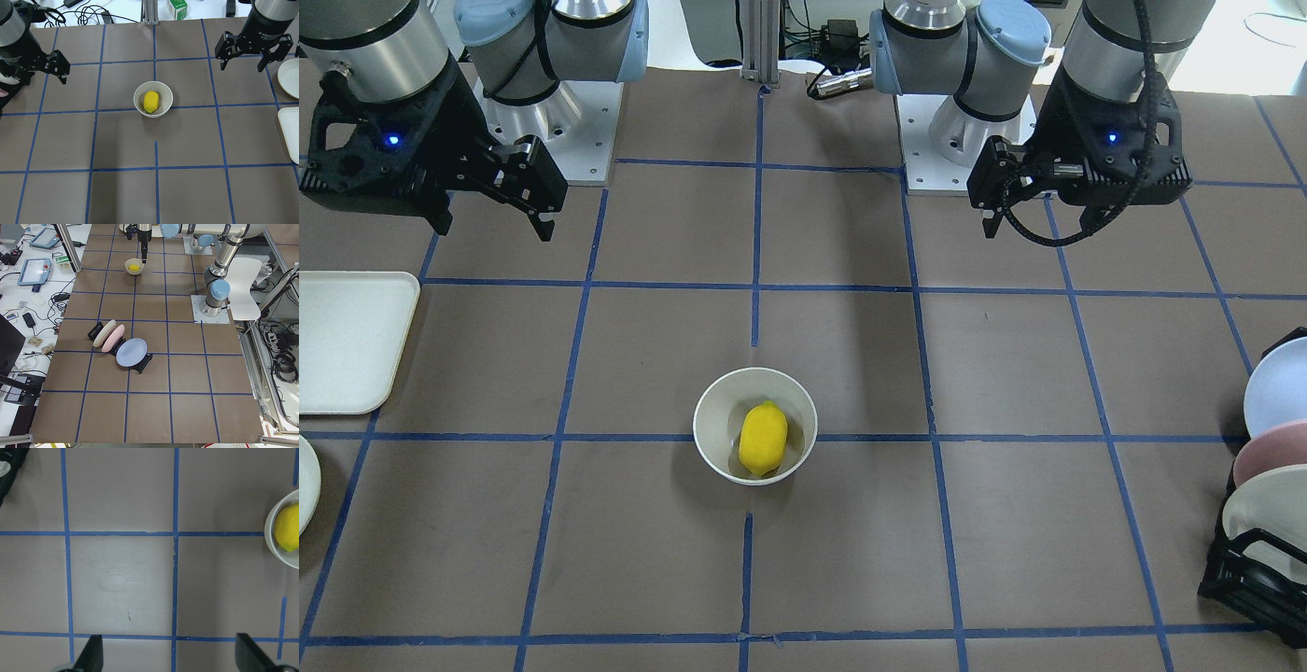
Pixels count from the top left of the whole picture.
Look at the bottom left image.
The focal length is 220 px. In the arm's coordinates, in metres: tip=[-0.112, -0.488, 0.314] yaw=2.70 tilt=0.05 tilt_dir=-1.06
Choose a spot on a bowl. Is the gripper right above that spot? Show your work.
Bowl: pixel (270, 536)
Spot straight below the gripper: (163, 574)
Offset right in the picture ≈ 0.199 m
Offset up in the picture ≈ 0.077 m
Picture right, in the arm's axes = (cos(yaw), sin(yaw)) = (cos(2.70), sin(2.70)) = (-0.904, 0.427)
Picture up, in the arm's axes = (-sin(yaw), cos(yaw)) = (-0.427, -0.904)
Move = offset right * picture right + offset up * picture up = 0.199 * (-0.904, 0.427) + 0.077 * (-0.427, -0.904) = (-0.213, 0.015) m
Goal = tip + move = (-0.112, -0.488) + (-0.213, 0.015) = (-0.325, -0.473) m
Length of the move = sqrt((-0.213)^2 + 0.015^2) = 0.214 m
Lined up (within 0.02 m)? 0.214 >= 0.02, so no
